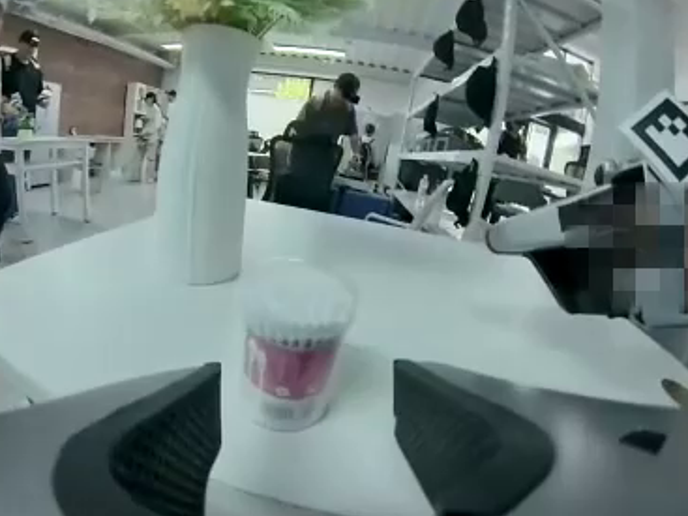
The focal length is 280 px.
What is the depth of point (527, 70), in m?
0.944
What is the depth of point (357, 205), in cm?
179.1
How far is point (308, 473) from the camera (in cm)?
10.7
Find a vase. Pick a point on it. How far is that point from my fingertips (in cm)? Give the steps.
Where the fingertips would meet: at (324, 355), depth ≈ 11.0 cm
Vase: at (201, 171), depth ≈ 23.0 cm
Ahead = object depth - fingertip depth = 23.0 - 11.0 = 12.0 cm
Right of the fingertips ≈ -9.6 cm
Down from the fingertips ≈ -9.9 cm
Distance = sqrt(ahead^2 + right^2 + down^2) = sqrt(12.0^2 + (-9.6)^2 + (-9.9)^2) = 18.3 cm
